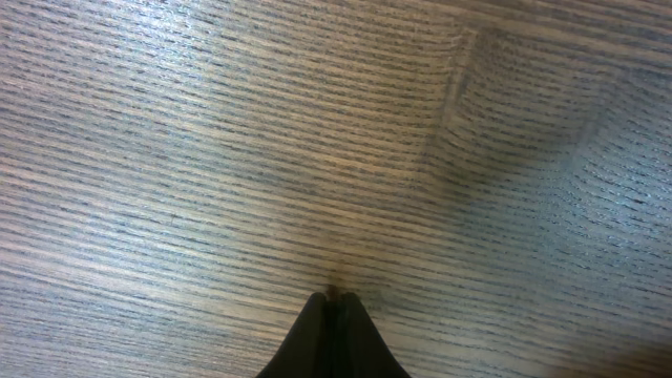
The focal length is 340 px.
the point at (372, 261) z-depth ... 9.8 cm
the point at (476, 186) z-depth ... 9.0 cm
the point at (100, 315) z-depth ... 10.5 cm
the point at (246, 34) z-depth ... 7.9 cm
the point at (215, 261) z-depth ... 9.8 cm
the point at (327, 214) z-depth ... 9.3 cm
